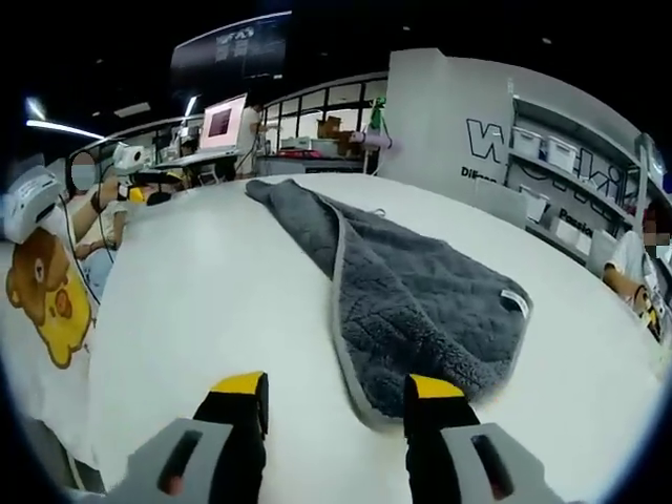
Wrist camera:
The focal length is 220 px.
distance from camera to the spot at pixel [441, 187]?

2.354 metres

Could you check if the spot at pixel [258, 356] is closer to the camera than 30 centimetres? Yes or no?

Yes

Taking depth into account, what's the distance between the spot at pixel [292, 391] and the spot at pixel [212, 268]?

0.191 metres

